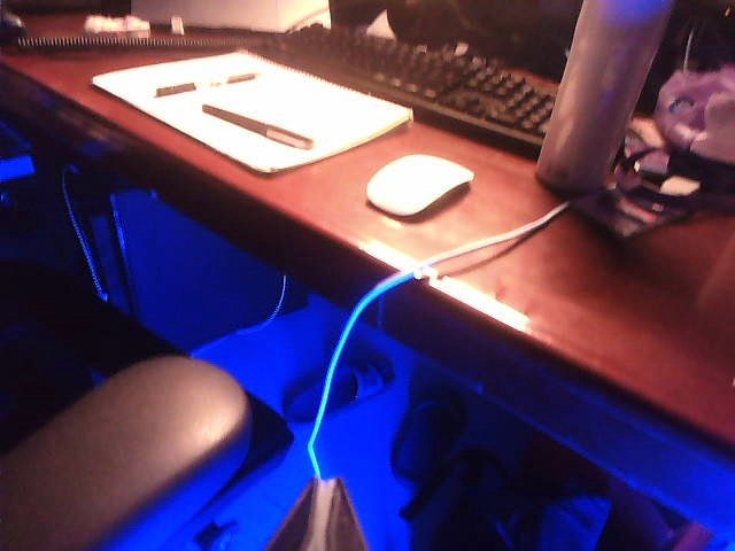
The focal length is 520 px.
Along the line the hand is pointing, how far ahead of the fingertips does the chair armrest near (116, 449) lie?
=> 0.128 meters
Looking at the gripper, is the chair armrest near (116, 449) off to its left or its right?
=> Left
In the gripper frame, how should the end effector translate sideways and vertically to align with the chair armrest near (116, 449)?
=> Left: 0.127 meters, down: 0.131 meters
